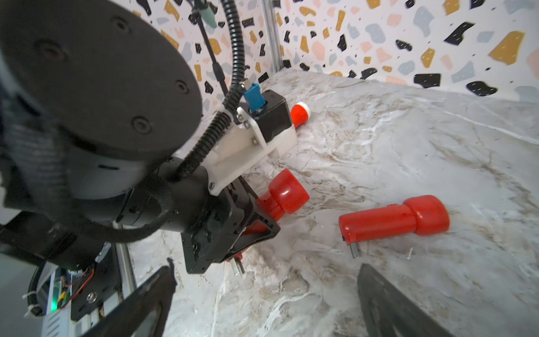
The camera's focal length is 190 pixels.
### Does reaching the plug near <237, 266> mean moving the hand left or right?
Left.

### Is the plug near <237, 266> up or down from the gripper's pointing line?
Down.

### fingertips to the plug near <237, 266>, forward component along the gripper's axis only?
8.8 centimetres.

